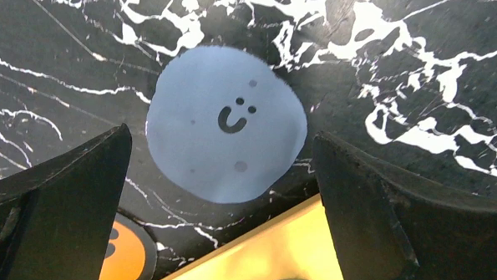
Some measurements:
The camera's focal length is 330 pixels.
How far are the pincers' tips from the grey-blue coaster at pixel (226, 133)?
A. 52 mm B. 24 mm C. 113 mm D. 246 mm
B
